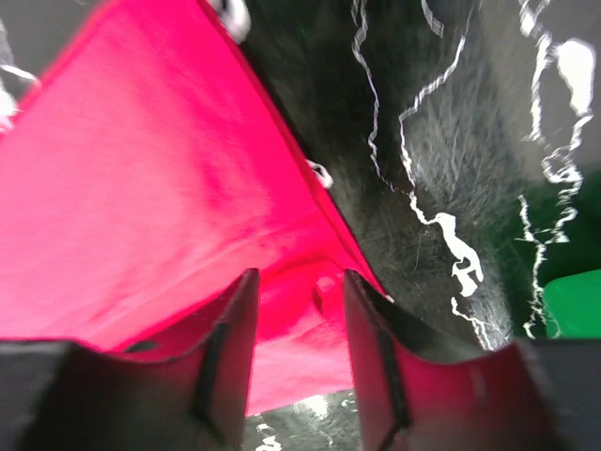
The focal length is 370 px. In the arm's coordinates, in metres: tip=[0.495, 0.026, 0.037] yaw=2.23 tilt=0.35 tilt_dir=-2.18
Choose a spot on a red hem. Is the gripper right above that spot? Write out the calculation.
Red hem: pixel (283, 131)
Spot straight below the gripper: (306, 239)
Offset right in the picture ≈ -0.009 m
Offset up in the picture ≈ 0.052 m
Picture right, in the arm's axes = (cos(yaw), sin(yaw)) = (cos(2.23), sin(2.23)) = (-0.612, 0.790)
Picture up, in the arm's axes = (-sin(yaw), cos(yaw)) = (-0.790, -0.612)
Move = offset right × picture right + offset up × picture up = -0.009 × (-0.612, 0.790) + 0.052 × (-0.790, -0.612) = (-0.036, -0.039) m
New position = tip + move = (0.495, 0.026) + (-0.036, -0.039) = (0.459, -0.013) m
Length of the move = √((-0.036)² + (-0.039)²) = 0.053 m
Lined up (within 0.02 m)? 0.053 ≥ 0.02, so no
